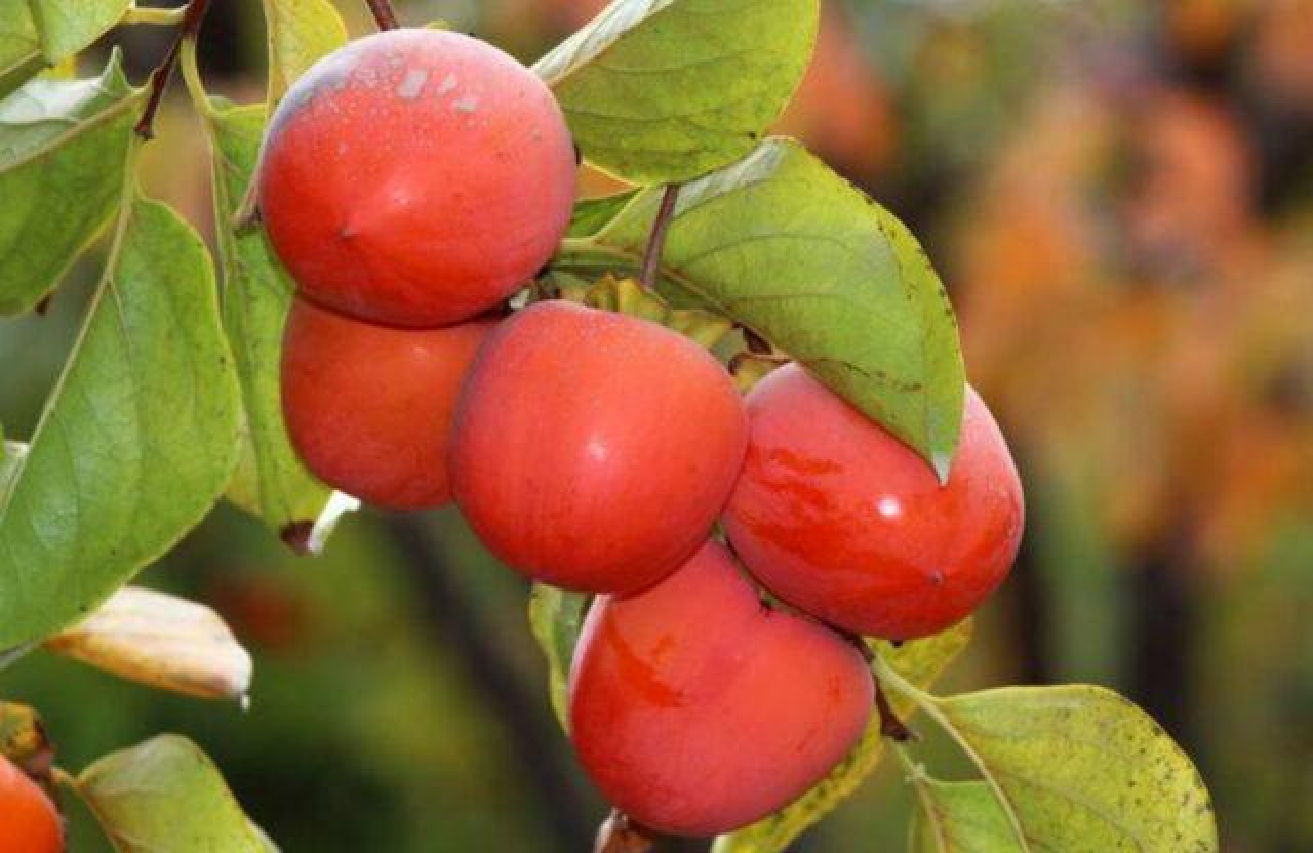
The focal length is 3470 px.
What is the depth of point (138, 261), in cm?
76.2
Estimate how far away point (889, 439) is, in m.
0.727
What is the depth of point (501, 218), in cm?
69.3
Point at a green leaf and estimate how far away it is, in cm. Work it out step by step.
Location: (257, 335)
Edge pixels: (228, 109), (286, 532)
Apparent span = sqrt((286 - 228)^2 + (532 - 109)^2) = 427 px
True span: about 9.7 cm
Distance = focal length * true span / apparent span = 3470 * 9.7 / 427 = 78.8 cm
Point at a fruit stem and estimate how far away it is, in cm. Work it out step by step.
Location: (883, 704)
Edge pixels: (838, 626), (903, 743)
Apparent span = sqrt((903 - 838)^2 + (743 - 626)^2) = 134 px
True span: about 3.2 cm
Distance = focal length * true span / apparent span = 3470 * 3.2 / 134 = 82.9 cm
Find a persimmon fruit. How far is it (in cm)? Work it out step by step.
Location: (415, 177)
Edge pixels: (263, 210), (571, 144)
Apparent span = sqrt((571 - 263)^2 + (210 - 144)^2) = 315 px
True span: about 6.2 cm
Distance = focal length * true span / apparent span = 3470 * 6.2 / 315 = 68.3 cm
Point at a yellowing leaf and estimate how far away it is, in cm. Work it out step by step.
Location: (161, 644)
Edge pixels: (54, 636), (251, 667)
Apparent span = sqrt((251 - 54)^2 + (667 - 636)^2) = 199 px
True span: about 5.1 cm
Distance = focal length * true span / apparent span = 3470 * 5.1 / 199 = 88.9 cm
